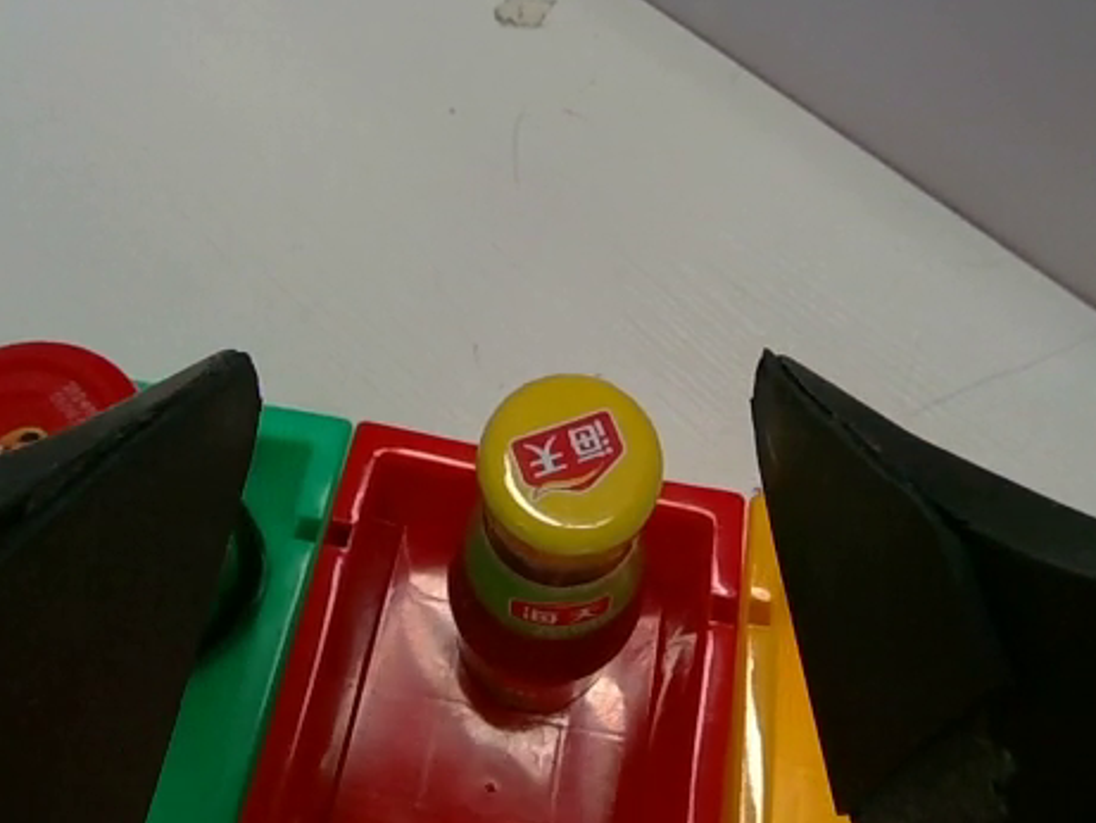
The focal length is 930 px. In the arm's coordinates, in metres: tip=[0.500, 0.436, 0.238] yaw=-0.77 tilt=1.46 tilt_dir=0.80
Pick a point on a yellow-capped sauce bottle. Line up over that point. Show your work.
Yellow-capped sauce bottle: pixel (545, 581)
Where the gripper would land: (503, 425)
Error right in the picture ~ 0.009 m
Error up in the picture ~ -0.019 m
Picture right, in the arm's axes = (cos(yaw), sin(yaw)) = (cos(-0.77), sin(-0.77)) = (0.718, -0.696)
Picture up, in the arm's axes = (-sin(yaw), cos(yaw)) = (0.696, 0.718)
Move = error right * picture right + error up * picture up = 0.009 * (0.718, -0.696) + (-0.019) * (0.696, 0.718) = (-0.007, -0.020) m
Goal = tip + move = (0.500, 0.436) + (-0.007, -0.020) = (0.493, 0.416) m
Distance to move = sqrt((-0.007)**2 + (-0.020)**2) = 0.021 m
Lined up before the move (within 0.02 m)? 0.021 >= 0.02, so no
